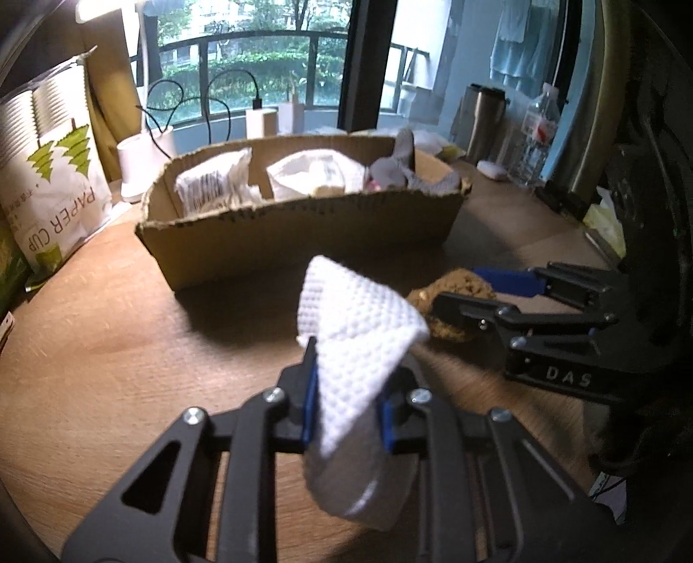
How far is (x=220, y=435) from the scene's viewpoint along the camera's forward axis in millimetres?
64

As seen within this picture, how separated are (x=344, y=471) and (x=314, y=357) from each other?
0.154 ft

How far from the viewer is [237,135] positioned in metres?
1.563

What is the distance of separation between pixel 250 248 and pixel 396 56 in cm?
235.5

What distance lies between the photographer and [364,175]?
0.226 m

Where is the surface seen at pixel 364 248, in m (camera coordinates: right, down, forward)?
(0.016, -0.025, 0.213)

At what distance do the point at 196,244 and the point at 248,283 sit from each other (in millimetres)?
54

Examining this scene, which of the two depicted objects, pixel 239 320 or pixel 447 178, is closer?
pixel 239 320

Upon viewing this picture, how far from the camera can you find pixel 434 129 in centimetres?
198.5

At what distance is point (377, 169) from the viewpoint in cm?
23.3

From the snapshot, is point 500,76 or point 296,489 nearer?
point 296,489

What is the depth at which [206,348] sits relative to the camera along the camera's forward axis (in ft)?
0.494

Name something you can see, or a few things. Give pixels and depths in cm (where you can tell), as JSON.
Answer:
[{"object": "water bottle", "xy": [537, 130]}, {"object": "bear", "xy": [459, 281], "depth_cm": 17.5}, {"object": "paper cup bag", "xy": [56, 203]}, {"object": "folded white waffle cloth", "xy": [354, 316], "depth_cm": 10.3}]

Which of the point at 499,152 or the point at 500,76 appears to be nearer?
the point at 499,152

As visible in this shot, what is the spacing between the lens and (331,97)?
167.5 centimetres

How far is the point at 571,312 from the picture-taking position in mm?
204

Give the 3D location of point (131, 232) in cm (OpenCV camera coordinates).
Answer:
(-23.2, -5.1, 21.8)

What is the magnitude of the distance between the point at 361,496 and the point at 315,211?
155mm
